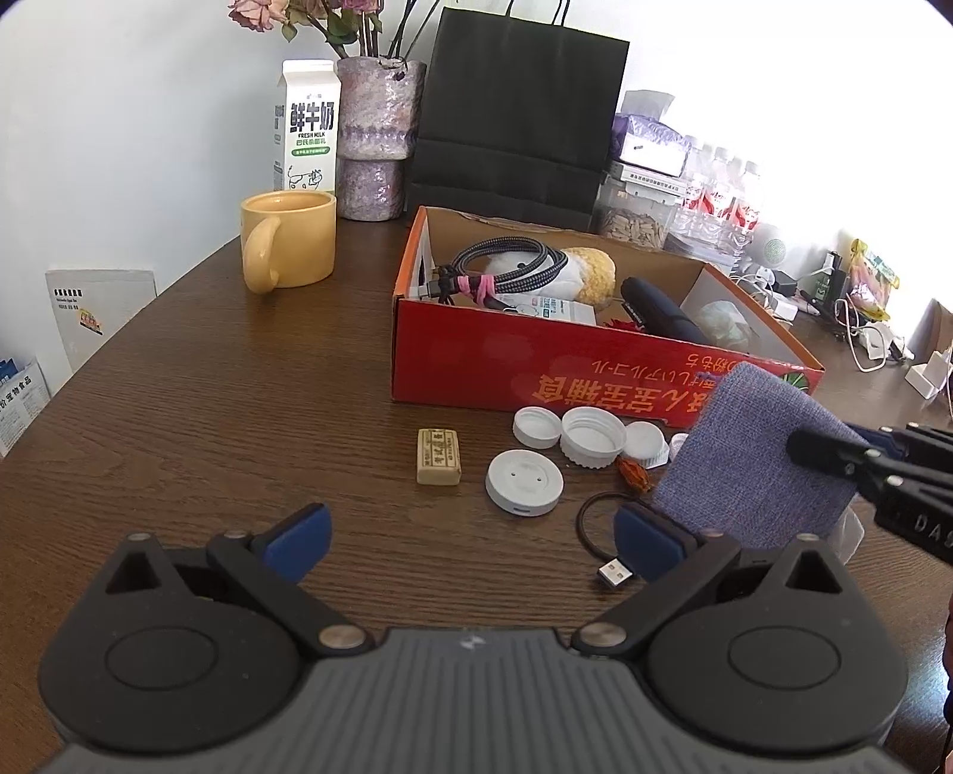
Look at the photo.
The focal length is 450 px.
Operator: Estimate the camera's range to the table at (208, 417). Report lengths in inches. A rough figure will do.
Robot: About 9 inches.
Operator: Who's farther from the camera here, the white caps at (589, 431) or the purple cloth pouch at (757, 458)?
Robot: The white caps.
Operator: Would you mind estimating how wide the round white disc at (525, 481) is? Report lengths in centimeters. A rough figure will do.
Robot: 4 centimeters, roughly.
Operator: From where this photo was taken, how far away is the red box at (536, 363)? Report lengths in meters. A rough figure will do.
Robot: The red box at (536, 363) sits about 0.26 meters away.
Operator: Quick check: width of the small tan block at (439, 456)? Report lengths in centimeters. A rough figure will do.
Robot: Maybe 2 centimeters.
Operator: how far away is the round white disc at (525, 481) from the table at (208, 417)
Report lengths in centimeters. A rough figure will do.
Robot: Around 19 centimeters.
